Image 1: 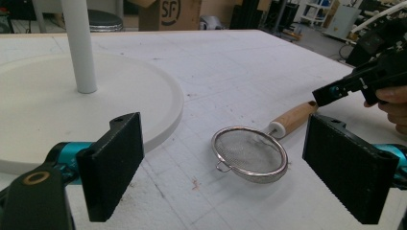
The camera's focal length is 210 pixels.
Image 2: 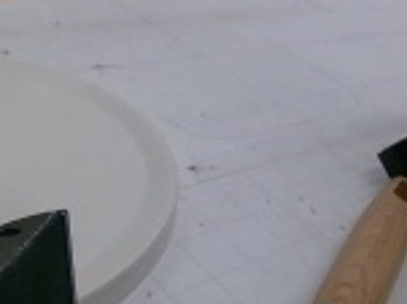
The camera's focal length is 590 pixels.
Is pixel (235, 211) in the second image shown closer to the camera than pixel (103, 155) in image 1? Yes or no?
no

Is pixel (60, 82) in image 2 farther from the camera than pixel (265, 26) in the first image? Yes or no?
no

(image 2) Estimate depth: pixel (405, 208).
24.1cm

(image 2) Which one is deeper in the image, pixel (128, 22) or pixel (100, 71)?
pixel (128, 22)

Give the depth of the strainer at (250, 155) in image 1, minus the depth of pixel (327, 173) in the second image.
-8.7cm

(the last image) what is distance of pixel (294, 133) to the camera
33.1cm

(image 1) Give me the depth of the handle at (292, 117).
24.4cm

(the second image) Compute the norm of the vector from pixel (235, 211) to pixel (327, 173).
6.6cm

